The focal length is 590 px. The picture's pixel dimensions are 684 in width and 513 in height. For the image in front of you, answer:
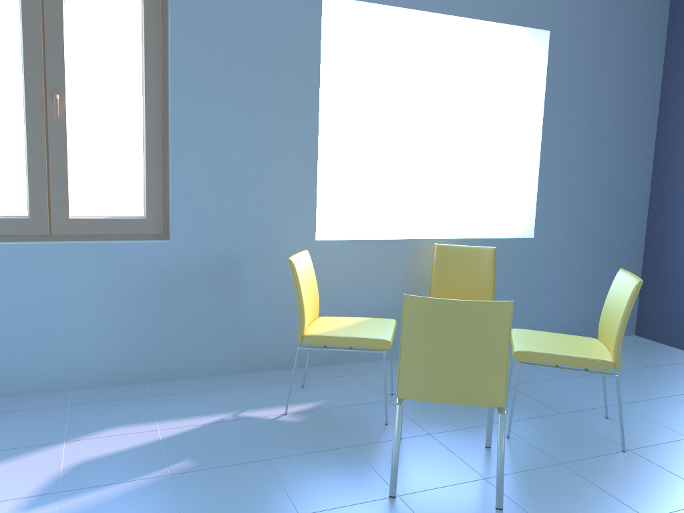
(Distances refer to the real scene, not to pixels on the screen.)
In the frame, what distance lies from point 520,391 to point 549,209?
51.5 inches

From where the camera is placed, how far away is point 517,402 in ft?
9.47

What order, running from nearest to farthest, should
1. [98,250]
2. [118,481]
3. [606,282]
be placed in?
[118,481] < [98,250] < [606,282]

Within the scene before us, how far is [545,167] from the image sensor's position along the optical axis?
3.73 meters

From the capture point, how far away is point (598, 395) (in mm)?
3014

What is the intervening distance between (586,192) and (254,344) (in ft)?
7.76

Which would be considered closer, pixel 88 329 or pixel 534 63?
pixel 88 329

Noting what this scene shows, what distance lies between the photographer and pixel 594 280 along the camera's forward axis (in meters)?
4.02

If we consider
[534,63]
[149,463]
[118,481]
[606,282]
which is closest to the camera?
[118,481]

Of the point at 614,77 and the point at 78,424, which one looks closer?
the point at 78,424

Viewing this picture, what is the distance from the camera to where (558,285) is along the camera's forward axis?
3906 mm

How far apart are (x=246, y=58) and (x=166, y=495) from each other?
6.65 ft

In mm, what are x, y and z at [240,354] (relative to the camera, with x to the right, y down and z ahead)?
(-540, 519, 3139)

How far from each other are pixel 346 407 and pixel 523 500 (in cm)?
97

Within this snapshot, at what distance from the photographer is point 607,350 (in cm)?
253

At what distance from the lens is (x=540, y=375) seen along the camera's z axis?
10.8 feet

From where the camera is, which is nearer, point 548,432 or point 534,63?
point 548,432

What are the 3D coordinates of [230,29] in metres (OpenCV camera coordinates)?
(-0.55, -1.11, 2.89)

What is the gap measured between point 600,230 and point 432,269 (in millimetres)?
1395

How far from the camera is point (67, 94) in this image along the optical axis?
2715 mm

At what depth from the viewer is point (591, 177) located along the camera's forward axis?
388 cm

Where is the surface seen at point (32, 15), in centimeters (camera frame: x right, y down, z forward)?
(-136, -106, 261)

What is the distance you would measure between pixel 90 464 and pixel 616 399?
244cm
